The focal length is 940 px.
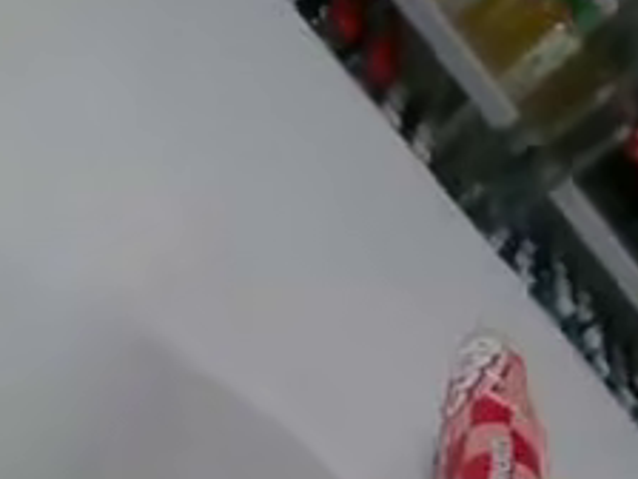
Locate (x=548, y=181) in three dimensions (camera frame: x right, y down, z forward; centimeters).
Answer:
(31.6, -7.9, 128.0)

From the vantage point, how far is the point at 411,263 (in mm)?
450

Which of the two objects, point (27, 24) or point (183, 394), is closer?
point (183, 394)

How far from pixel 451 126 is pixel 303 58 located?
1092 mm

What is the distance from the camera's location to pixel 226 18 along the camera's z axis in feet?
1.451

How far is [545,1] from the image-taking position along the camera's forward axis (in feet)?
4.421

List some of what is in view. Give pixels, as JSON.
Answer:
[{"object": "printed cloth", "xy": [488, 477]}]

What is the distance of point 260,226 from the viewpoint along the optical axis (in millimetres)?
350

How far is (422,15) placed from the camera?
1.337 metres

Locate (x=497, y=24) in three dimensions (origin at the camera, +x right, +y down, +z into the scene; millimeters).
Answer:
(257, -302, 1366)

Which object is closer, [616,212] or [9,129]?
[9,129]

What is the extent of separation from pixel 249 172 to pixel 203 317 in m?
0.094

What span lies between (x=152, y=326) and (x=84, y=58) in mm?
104

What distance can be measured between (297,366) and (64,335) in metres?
0.094

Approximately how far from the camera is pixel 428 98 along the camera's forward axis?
1.612 metres

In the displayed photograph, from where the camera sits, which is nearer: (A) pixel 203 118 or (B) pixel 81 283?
(B) pixel 81 283

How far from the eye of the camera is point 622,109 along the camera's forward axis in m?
1.231

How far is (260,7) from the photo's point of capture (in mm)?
488
